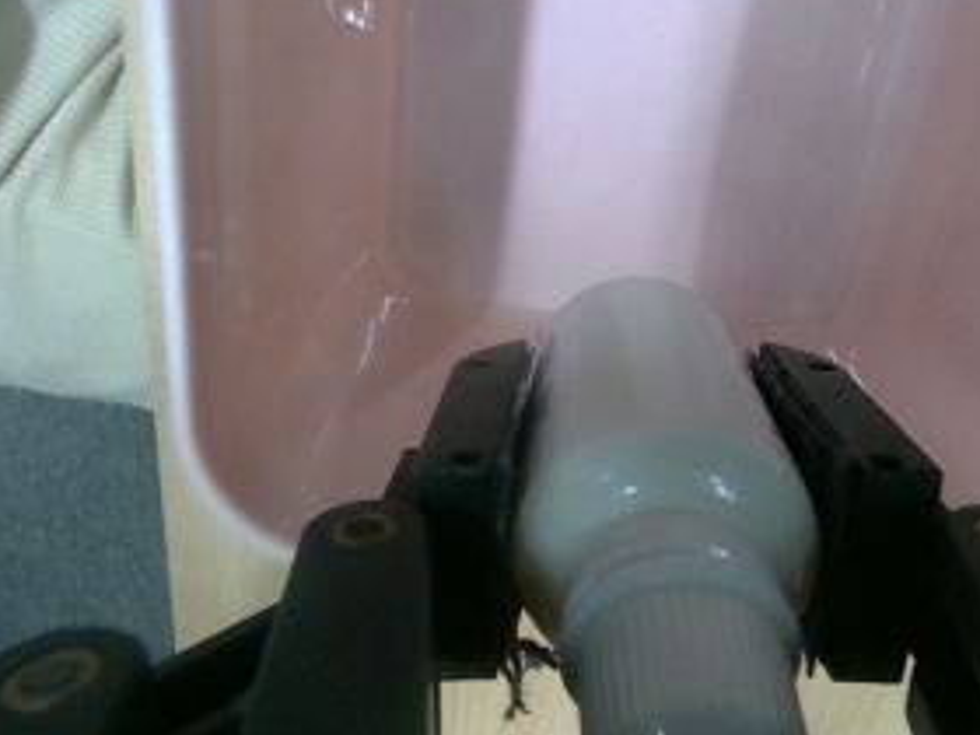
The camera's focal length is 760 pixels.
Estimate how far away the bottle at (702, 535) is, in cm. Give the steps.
Real span ~ 3.0 cm
Endpoints: (516, 535), (817, 535)
Apparent span = 817 - 516 = 301 px
Distance from the camera = focal length * real span / apparent span = 760 * 3.0 / 301 = 7.6 cm
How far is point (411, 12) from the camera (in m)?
0.201
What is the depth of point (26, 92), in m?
0.233
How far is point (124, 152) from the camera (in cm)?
24.7
